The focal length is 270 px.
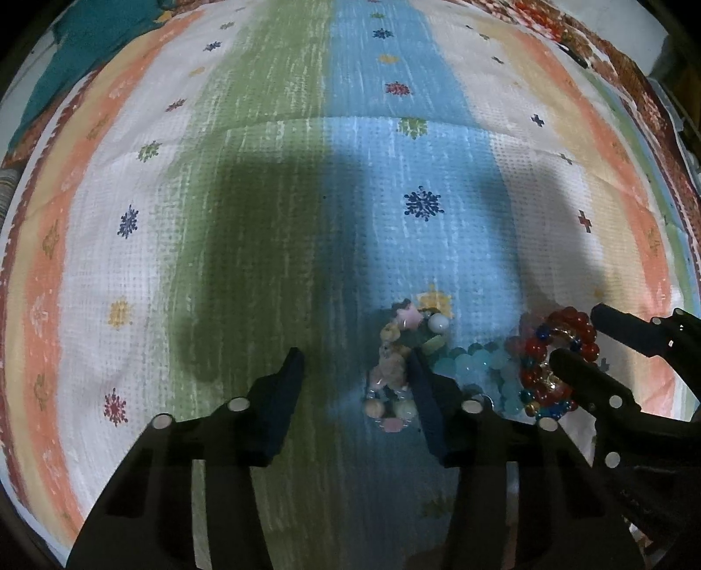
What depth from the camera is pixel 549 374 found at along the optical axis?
0.127 m

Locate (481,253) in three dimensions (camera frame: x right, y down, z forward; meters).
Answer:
(0.071, -0.021, 0.140)

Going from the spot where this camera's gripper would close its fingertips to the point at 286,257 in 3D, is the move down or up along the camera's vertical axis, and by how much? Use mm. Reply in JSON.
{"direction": "up", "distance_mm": 51}

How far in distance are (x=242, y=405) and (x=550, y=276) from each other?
18.2 centimetres

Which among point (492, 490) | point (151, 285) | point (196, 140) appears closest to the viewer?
point (492, 490)

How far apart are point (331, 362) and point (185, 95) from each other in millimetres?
245

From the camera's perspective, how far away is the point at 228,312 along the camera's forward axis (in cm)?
12.2

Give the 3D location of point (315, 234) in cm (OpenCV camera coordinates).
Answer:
(-2.0, -2.8, 13.5)

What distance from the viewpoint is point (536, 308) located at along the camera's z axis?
0.137 metres

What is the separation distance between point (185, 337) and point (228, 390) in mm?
35

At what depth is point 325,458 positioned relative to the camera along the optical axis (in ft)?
0.362

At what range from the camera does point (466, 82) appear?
0.177 meters

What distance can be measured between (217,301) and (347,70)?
0.202 meters

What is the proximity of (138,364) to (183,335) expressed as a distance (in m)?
0.038

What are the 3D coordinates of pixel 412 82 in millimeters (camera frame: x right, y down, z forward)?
(47, -171, 170)

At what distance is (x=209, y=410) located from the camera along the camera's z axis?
10.9cm

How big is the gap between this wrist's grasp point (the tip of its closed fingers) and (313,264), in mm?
51

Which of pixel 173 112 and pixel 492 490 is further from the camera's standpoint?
pixel 173 112

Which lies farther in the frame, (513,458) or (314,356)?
(314,356)

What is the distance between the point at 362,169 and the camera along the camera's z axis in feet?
0.478

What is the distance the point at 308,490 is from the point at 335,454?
0.025 m

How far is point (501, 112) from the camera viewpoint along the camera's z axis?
171 mm

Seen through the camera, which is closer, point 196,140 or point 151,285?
point 151,285

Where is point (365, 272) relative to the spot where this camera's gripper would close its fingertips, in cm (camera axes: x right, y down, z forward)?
(0.5, -4.3, 0.3)

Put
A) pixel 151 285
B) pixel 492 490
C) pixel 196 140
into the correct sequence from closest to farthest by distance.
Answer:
pixel 492 490
pixel 151 285
pixel 196 140

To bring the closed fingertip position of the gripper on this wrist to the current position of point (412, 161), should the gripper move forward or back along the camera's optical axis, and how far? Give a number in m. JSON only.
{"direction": "forward", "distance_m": 0.019}

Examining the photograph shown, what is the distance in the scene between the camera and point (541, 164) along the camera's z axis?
0.519 feet
